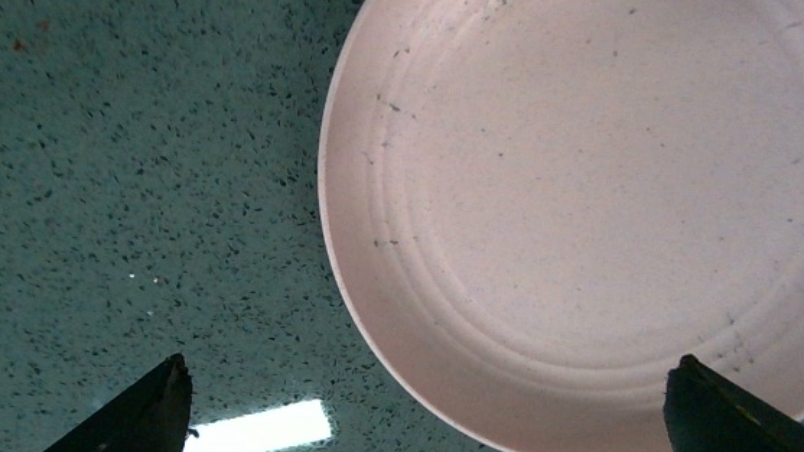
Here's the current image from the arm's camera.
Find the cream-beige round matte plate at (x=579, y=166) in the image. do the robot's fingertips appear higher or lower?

lower

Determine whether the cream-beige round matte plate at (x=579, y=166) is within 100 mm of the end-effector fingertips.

no

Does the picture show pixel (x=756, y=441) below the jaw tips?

yes

